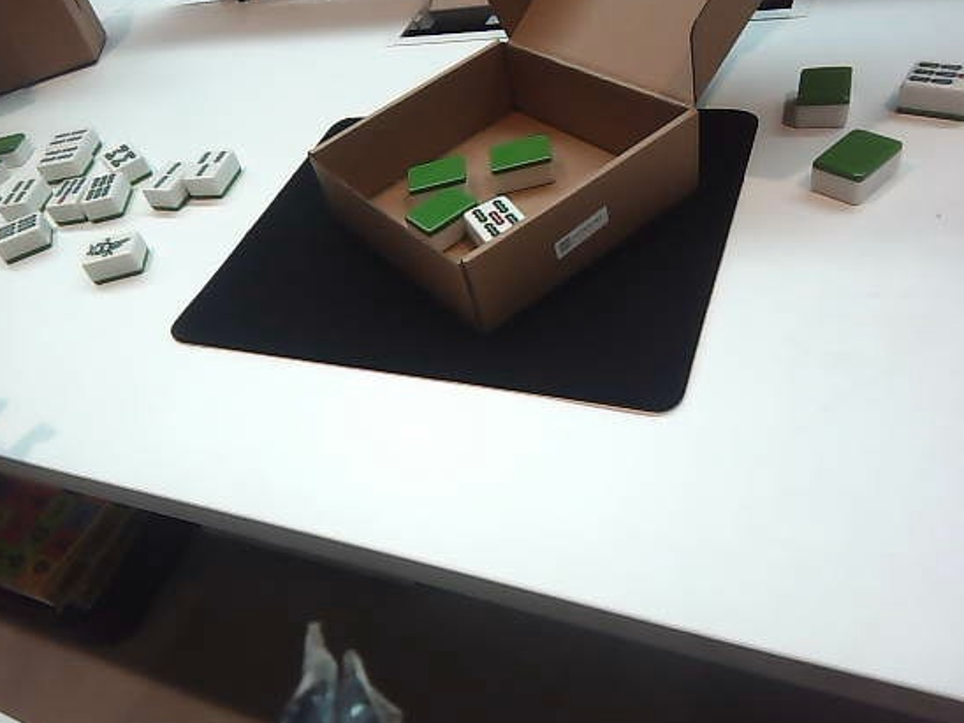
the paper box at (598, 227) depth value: 50.2 cm.
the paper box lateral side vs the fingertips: Right.
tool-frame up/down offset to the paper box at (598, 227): 10.6 cm down.
